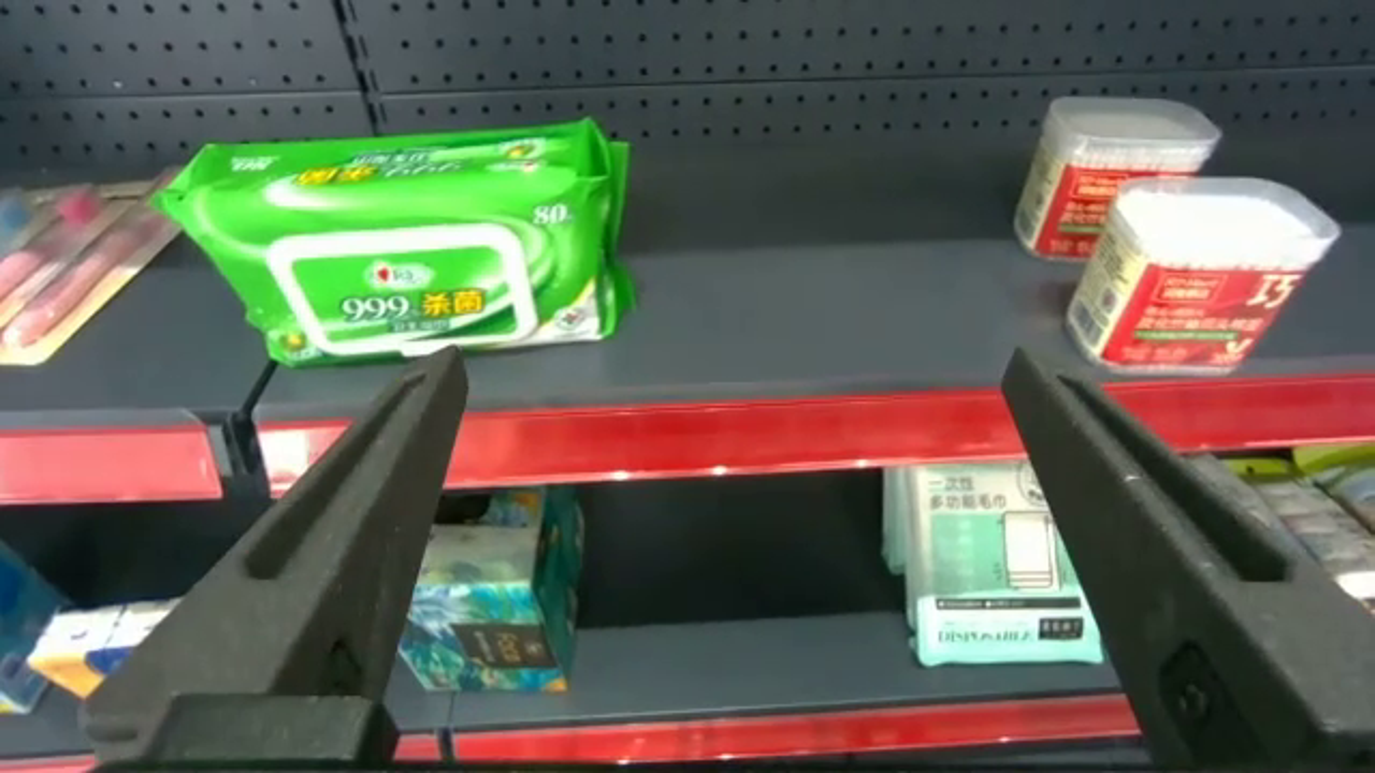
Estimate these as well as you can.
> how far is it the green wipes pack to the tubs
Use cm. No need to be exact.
approx. 35 cm
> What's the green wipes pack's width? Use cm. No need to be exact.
approx. 11 cm
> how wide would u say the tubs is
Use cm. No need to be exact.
approx. 9 cm
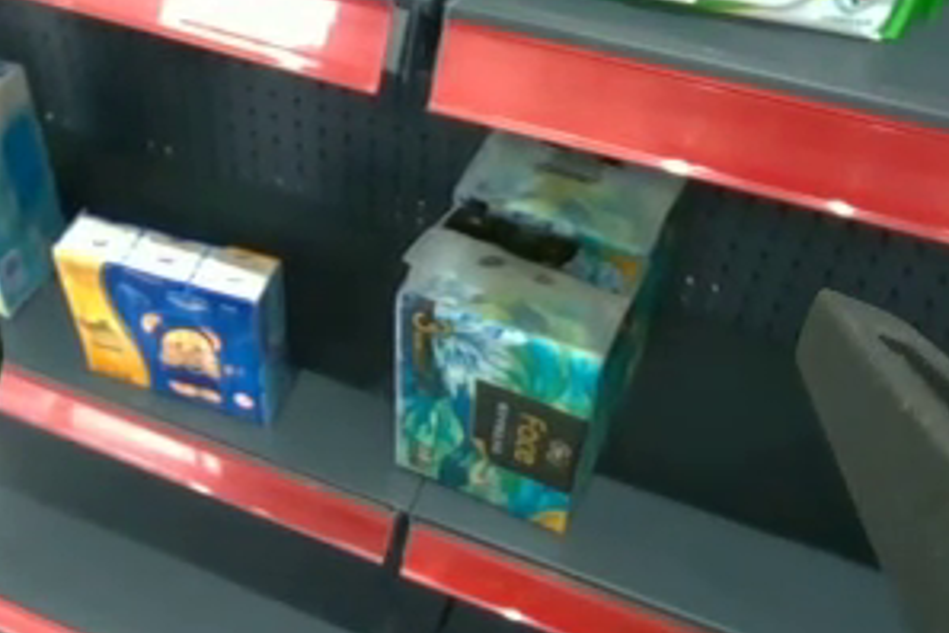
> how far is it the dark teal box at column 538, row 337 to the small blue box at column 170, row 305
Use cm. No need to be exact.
approx. 26 cm
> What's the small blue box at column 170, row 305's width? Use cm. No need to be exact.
approx. 16 cm
